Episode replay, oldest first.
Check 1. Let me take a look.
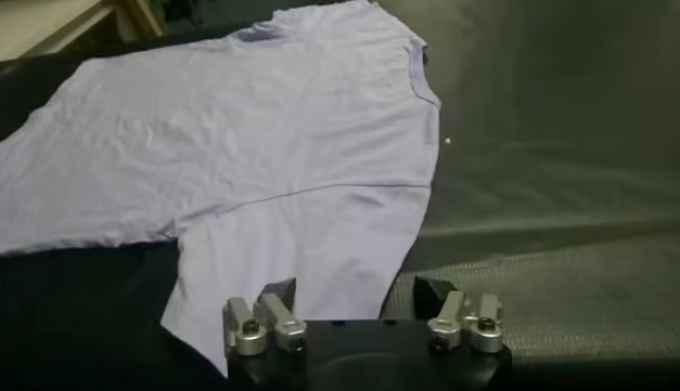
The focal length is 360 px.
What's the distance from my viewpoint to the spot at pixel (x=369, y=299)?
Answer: 9.3 inches
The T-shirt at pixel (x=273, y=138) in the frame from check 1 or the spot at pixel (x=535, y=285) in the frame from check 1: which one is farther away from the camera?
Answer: the T-shirt at pixel (x=273, y=138) in the frame from check 1
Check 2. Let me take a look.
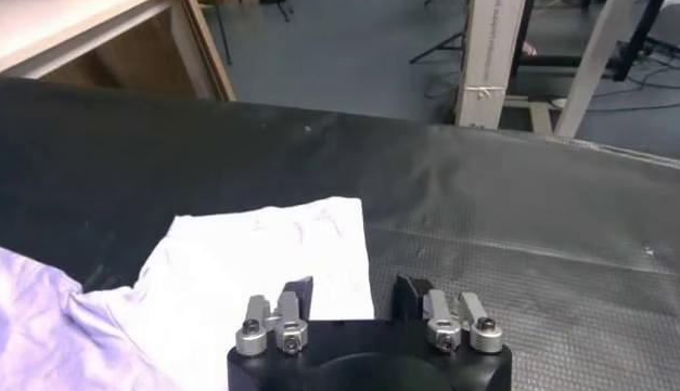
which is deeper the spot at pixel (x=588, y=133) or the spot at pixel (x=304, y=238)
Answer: the spot at pixel (x=588, y=133)
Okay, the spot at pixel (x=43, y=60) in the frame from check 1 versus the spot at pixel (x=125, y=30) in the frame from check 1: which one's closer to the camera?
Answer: the spot at pixel (x=43, y=60) in the frame from check 1
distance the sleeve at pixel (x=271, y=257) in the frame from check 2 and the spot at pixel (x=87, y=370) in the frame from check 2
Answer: 5.1 inches
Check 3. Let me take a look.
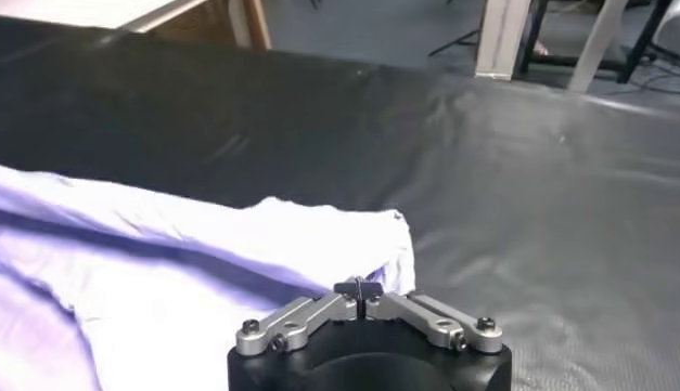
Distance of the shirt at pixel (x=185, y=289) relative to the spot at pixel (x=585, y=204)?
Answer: 14.6 inches
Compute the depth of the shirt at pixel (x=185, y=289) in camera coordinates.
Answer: 11.5 inches
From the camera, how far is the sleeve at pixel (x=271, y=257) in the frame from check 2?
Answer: 10.2 inches
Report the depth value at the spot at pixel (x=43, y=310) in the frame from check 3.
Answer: 11.6 inches
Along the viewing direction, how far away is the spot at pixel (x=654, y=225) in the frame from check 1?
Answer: 9.4 inches
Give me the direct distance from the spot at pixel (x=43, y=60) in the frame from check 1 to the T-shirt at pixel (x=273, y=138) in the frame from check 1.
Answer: 24.6 inches
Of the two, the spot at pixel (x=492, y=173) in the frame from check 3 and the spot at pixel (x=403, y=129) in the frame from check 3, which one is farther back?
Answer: the spot at pixel (x=403, y=129) in the frame from check 3
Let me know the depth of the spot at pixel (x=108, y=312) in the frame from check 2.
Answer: 9.4 inches
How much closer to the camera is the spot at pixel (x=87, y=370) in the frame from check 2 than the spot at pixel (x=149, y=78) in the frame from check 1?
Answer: 13.1 inches
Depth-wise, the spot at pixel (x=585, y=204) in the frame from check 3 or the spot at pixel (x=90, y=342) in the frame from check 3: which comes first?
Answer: the spot at pixel (x=90, y=342) in the frame from check 3
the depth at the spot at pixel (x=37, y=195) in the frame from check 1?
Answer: 14.9 inches
